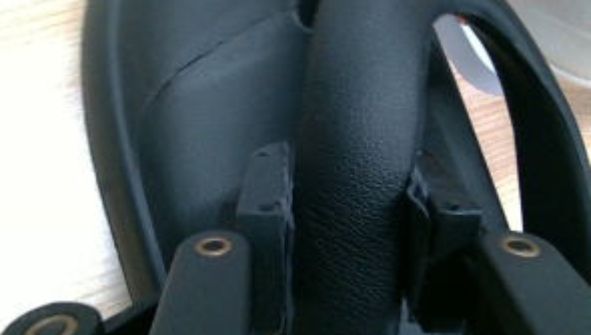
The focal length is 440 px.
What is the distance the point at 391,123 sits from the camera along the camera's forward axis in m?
0.087

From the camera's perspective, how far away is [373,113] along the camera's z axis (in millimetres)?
87

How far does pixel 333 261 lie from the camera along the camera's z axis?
3.39 inches

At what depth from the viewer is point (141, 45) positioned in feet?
0.363

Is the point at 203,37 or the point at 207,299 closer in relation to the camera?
the point at 207,299

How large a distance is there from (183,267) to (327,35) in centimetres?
5.4

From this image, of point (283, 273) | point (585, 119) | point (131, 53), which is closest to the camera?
point (283, 273)

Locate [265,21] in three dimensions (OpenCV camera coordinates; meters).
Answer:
(-0.009, -0.045, 0.136)

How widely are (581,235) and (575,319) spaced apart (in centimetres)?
11.6

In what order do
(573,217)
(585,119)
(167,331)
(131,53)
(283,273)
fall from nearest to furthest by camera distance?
1. (167,331)
2. (283,273)
3. (131,53)
4. (573,217)
5. (585,119)

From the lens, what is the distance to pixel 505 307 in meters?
0.062

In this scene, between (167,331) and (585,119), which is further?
(585,119)

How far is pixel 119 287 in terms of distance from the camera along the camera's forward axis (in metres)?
0.113

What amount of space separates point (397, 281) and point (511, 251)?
0.078 ft

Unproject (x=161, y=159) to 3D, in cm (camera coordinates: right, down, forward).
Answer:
(-3.3, -0.2, 10.7)

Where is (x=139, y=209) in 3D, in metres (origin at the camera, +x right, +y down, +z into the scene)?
(-0.036, 0.010, 0.100)

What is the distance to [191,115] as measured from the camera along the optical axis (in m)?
0.116

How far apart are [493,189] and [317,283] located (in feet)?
0.328

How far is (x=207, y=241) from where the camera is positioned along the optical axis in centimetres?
7.3

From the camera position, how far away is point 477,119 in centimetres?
17.4

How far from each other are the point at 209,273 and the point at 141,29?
7.4 cm

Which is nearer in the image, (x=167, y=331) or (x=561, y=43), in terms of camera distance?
(x=167, y=331)

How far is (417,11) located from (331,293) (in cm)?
6.4
